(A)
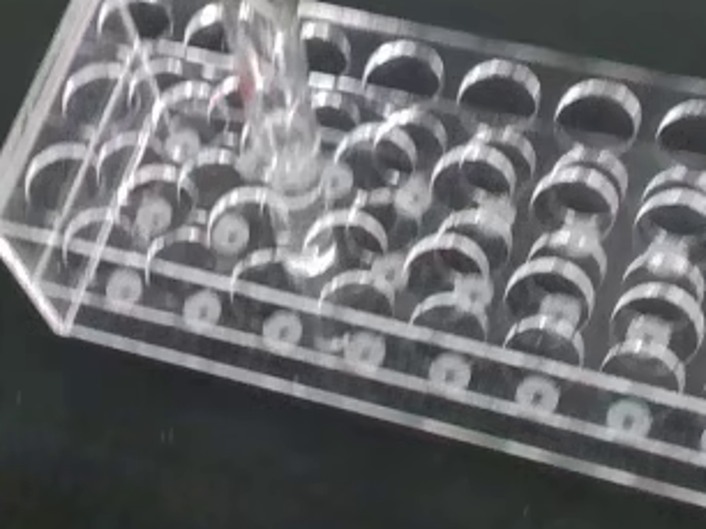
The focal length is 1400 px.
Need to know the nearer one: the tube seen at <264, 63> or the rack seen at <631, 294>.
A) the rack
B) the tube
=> B
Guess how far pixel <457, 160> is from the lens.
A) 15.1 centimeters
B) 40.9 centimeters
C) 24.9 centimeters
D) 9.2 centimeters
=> B
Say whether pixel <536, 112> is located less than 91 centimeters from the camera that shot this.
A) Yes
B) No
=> A
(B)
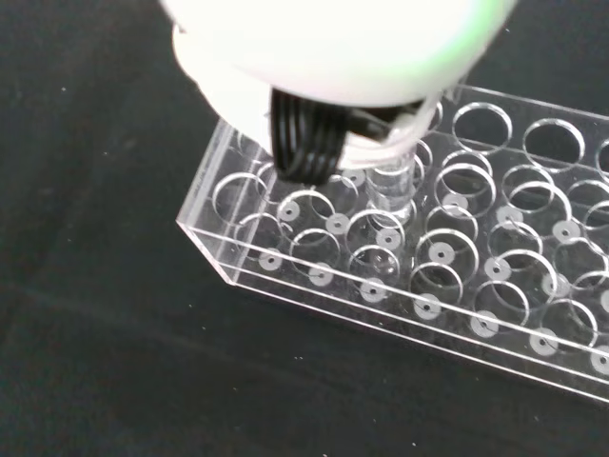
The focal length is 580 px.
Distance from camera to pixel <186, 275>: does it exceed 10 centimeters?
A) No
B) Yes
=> B
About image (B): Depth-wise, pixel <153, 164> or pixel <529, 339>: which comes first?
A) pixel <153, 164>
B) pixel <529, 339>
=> B
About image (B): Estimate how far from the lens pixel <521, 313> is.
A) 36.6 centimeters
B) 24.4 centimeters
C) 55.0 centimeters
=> B
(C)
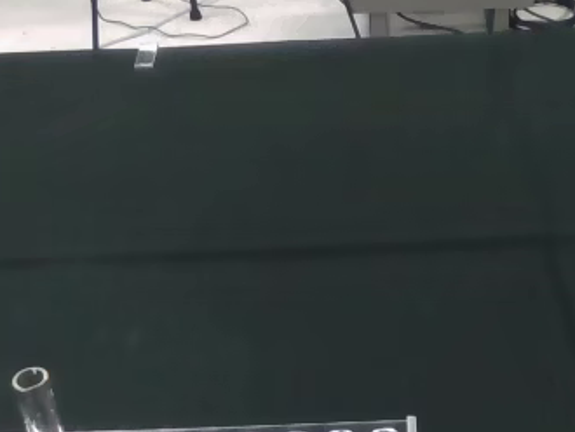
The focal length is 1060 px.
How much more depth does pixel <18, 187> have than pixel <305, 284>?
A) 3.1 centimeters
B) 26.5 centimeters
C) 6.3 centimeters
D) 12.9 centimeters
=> D
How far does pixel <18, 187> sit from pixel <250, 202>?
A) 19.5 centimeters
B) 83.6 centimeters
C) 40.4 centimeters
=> A
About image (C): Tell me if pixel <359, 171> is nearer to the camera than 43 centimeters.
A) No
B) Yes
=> A
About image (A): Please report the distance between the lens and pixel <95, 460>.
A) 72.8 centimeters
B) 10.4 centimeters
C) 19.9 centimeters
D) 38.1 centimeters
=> D
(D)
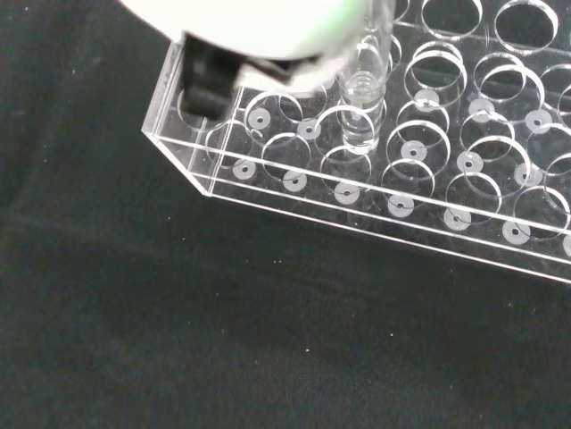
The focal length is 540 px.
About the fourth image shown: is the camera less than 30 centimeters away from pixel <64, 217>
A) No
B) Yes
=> B
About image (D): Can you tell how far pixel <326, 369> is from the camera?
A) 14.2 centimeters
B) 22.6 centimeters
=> B
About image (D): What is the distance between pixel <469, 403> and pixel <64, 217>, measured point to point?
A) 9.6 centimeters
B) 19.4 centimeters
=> B
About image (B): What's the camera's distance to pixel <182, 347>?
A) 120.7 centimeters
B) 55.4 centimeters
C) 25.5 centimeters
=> C
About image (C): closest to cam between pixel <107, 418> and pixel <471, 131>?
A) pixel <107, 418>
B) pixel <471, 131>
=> A
